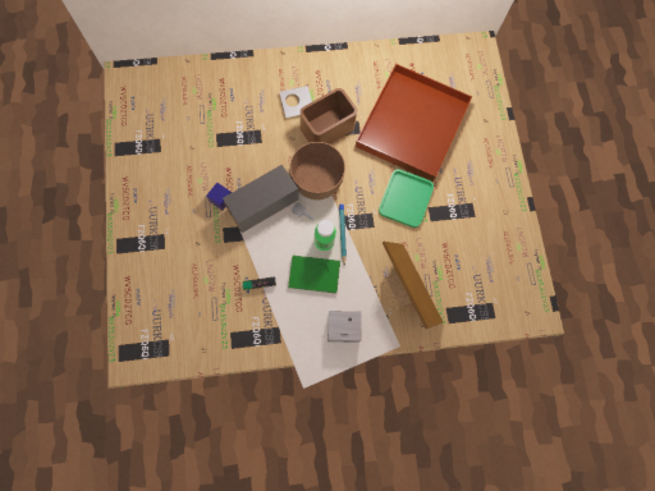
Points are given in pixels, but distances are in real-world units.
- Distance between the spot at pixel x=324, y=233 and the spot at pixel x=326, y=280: 11.0 cm
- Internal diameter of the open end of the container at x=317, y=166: 10.7 cm
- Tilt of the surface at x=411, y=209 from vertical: 90°
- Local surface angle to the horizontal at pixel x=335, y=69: 0°
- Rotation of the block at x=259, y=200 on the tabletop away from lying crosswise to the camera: 33°
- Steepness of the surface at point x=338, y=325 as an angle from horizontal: 0°
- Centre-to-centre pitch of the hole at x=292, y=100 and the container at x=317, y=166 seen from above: 18.8 cm
